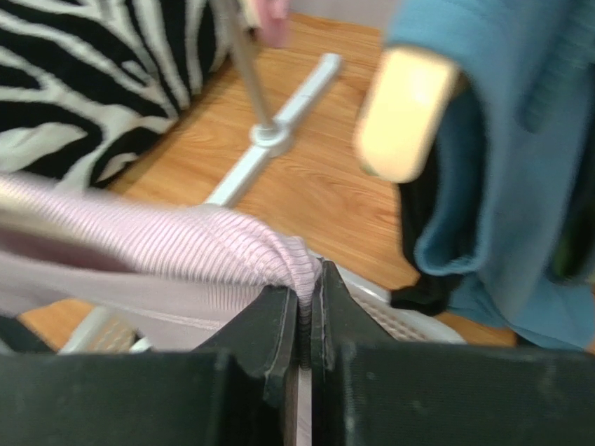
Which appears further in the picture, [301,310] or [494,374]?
[301,310]

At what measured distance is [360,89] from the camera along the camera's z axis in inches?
28.23

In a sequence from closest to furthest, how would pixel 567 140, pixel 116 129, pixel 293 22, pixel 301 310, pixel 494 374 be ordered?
pixel 494 374 < pixel 301 310 < pixel 567 140 < pixel 116 129 < pixel 293 22

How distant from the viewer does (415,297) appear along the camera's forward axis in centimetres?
37.0

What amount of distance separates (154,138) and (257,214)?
0.236 meters

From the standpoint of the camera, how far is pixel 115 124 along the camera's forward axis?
0.664m

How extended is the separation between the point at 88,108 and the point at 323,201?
35.5 centimetres

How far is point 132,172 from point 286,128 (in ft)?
0.873

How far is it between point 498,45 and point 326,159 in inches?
19.88

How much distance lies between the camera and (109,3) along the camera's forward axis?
2.062 ft

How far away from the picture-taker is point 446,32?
5.44 inches

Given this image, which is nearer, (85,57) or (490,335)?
(490,335)

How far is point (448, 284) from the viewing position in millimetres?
344

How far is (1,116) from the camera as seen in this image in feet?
1.921

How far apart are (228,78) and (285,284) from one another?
2.469 ft

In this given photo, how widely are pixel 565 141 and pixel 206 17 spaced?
62.6 centimetres

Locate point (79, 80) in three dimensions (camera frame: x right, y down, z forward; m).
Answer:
(-0.299, -0.196, 0.619)

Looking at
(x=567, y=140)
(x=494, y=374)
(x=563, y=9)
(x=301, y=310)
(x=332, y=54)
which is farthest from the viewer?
(x=332, y=54)

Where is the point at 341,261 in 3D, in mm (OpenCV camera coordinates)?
(55, 48, 561)

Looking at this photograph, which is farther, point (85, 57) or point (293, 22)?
point (293, 22)

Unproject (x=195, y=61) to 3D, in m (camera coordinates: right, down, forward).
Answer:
(-0.163, -0.260, 0.726)

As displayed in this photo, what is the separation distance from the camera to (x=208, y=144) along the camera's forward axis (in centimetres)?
72.9

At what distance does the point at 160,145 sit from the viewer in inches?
29.64
